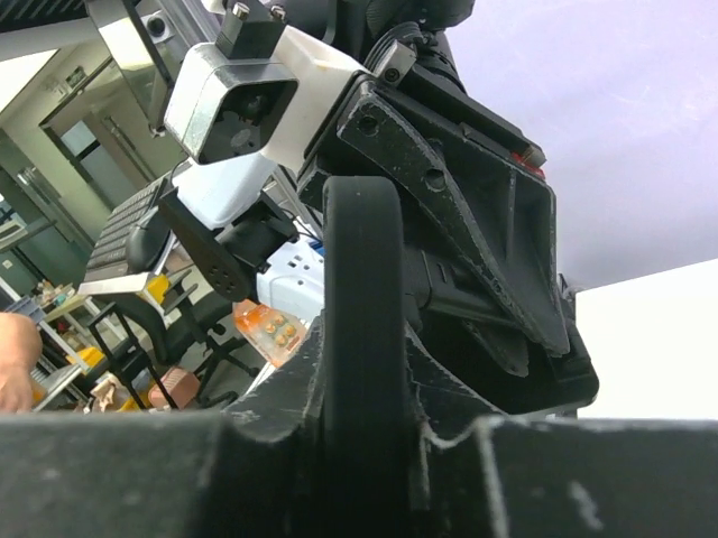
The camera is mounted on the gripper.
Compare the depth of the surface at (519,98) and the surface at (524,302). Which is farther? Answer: The surface at (519,98).
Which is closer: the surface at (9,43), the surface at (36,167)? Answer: The surface at (9,43).
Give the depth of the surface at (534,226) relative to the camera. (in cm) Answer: Around 21 centimetres.
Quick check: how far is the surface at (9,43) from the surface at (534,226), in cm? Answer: Around 495 centimetres.
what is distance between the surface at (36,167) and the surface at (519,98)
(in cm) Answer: Around 609 centimetres.
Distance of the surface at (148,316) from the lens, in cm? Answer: Around 282 centimetres.
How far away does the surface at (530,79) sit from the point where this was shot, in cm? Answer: Around 57 centimetres.
